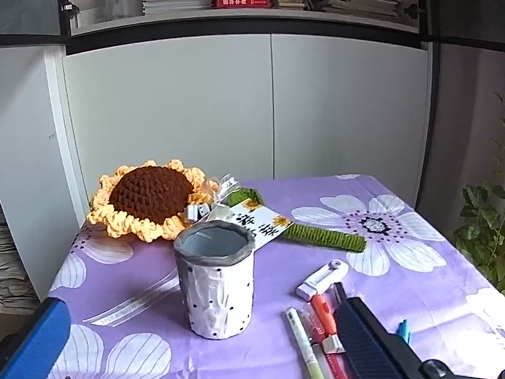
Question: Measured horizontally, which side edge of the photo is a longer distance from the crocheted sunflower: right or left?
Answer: right

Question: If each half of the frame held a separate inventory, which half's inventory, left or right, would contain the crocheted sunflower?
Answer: left

